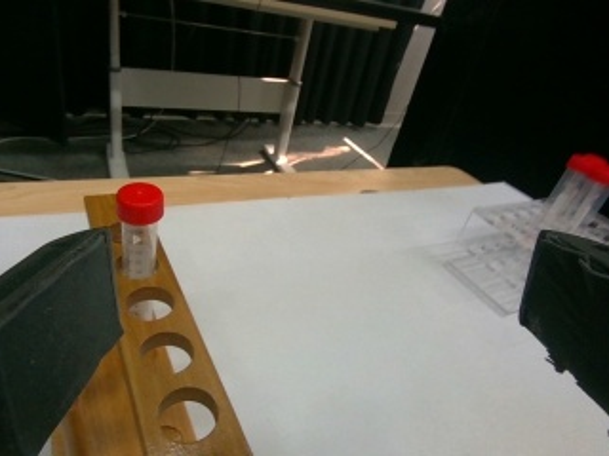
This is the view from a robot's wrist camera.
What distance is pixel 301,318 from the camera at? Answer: 0.33m
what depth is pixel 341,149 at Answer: 2.37m
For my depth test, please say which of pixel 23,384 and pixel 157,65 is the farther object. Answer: pixel 157,65
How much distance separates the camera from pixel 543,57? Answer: 1.20m
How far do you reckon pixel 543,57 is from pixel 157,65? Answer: 1.52m
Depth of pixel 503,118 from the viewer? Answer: 1.34m
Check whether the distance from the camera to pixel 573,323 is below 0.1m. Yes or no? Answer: yes
